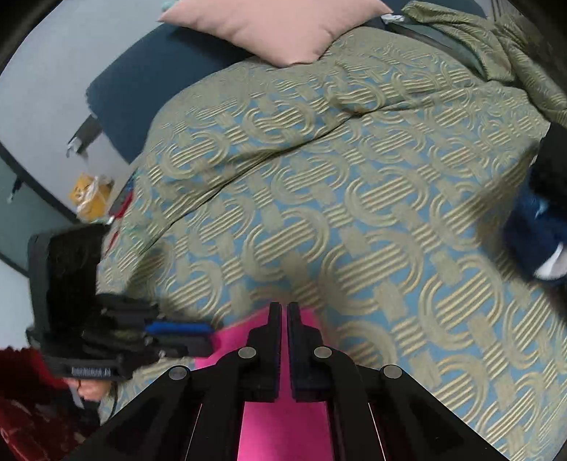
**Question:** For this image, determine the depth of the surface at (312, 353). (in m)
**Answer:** 0.075 meters

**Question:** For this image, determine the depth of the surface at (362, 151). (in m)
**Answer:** 0.225 meters

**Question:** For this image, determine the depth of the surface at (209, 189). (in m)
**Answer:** 0.253 meters

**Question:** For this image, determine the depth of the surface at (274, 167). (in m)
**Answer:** 0.248 meters

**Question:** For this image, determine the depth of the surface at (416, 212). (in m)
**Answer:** 0.178 meters

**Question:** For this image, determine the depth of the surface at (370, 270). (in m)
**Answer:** 0.165 meters

